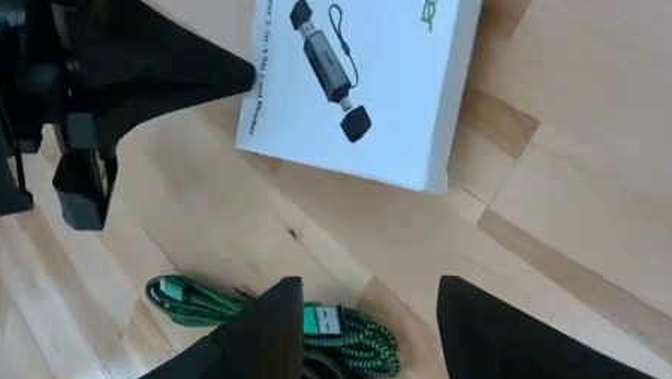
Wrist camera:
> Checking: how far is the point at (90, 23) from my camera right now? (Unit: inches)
8 inches
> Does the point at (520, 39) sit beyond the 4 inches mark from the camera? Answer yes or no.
Yes
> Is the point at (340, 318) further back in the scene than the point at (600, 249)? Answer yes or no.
Yes
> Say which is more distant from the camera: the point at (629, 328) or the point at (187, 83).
The point at (187, 83)
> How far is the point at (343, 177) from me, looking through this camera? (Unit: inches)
9 inches
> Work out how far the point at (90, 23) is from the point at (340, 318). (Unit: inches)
6 inches
